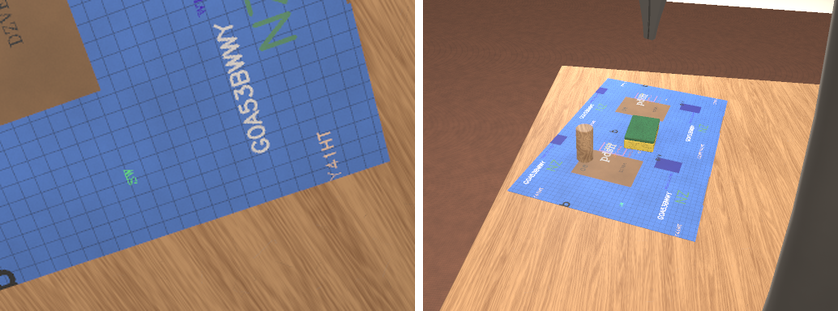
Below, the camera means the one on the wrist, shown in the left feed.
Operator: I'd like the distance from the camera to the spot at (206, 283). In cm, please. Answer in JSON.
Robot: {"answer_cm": 39.5}
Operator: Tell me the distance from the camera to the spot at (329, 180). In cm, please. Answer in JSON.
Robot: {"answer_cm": 38.5}
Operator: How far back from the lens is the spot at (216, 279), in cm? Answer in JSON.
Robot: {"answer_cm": 39.5}
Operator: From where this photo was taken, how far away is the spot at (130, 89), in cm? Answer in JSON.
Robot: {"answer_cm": 36.4}
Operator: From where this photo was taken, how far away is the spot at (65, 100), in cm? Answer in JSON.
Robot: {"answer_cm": 36.2}
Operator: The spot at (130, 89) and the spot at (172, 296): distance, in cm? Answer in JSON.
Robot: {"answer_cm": 11.4}
